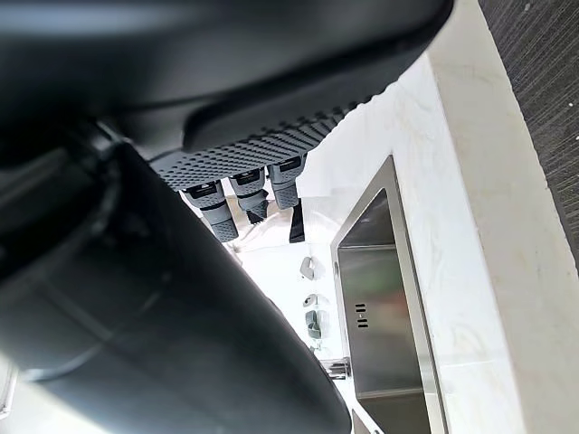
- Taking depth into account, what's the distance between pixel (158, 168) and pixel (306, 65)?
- 5.3 centimetres
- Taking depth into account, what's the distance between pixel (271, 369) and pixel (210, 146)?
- 6.7 centimetres
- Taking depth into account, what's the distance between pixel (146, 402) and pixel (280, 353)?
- 3.5 centimetres
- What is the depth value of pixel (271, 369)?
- 7.6 centimetres
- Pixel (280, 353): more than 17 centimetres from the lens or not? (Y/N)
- N
